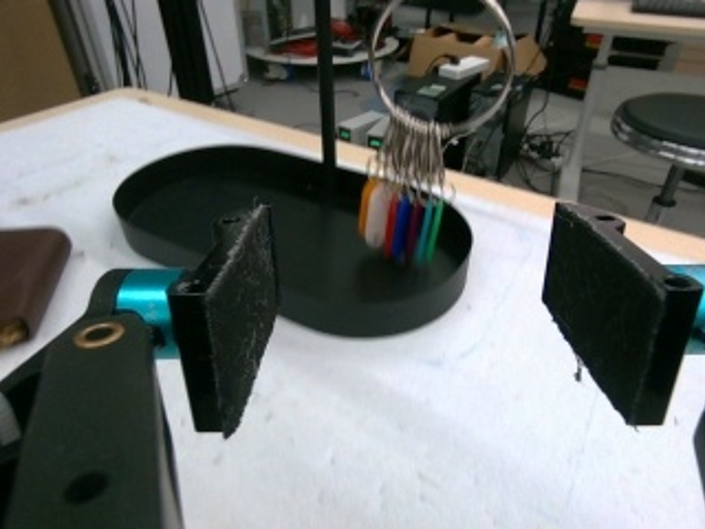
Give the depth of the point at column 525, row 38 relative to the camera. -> I'd estimate 242.9 cm.
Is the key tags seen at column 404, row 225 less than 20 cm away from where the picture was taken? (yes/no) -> no
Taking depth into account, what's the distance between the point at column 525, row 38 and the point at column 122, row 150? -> I get 245.5 cm.
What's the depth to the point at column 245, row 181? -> The point at column 245, row 181 sits about 46.1 cm away.
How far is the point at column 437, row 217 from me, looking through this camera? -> It's roughly 32.8 cm from the lens.
